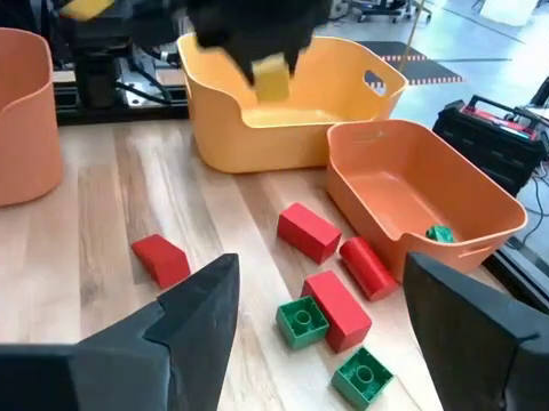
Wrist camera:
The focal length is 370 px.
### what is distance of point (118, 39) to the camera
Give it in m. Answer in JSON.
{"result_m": 0.456}

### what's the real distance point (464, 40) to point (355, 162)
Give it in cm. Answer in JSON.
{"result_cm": 464.8}

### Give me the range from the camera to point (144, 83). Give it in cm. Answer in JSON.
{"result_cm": 56.5}

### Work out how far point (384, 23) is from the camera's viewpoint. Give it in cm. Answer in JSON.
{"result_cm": 438.7}

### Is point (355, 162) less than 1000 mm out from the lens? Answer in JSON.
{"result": true}

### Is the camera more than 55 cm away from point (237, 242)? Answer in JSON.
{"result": false}

